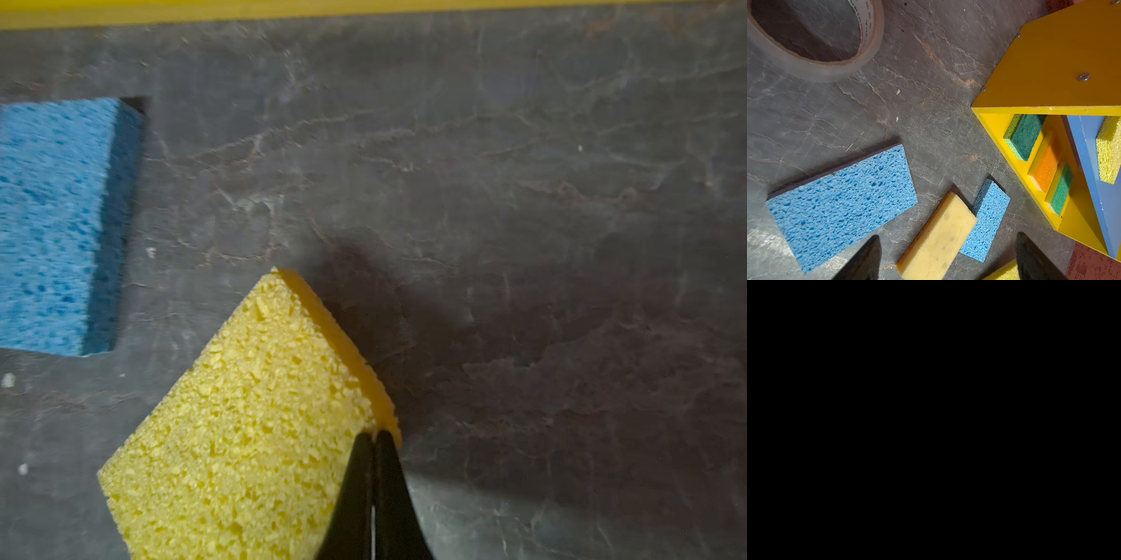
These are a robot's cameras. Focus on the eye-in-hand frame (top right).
am i left of the tape roll at pixel (x=810, y=29) Answer: no
Check whether the end effector's approach axis comes within 0.05 m of the blue sponge at pixel (x=841, y=204). Answer: no
To aim straight at the tape roll at pixel (x=810, y=29), how far up or down in the gripper frame should the gripper travel? Answer in m. Answer: up 0.099
What forward advance puts the fingertips level with the blue sponge at pixel (x=841, y=204)? Answer in m. Digits only. Answer: 0.070
Moving forward 0.27 m along where it's aimed, does the hand stay short of the tape roll at pixel (x=810, y=29)? Answer: no
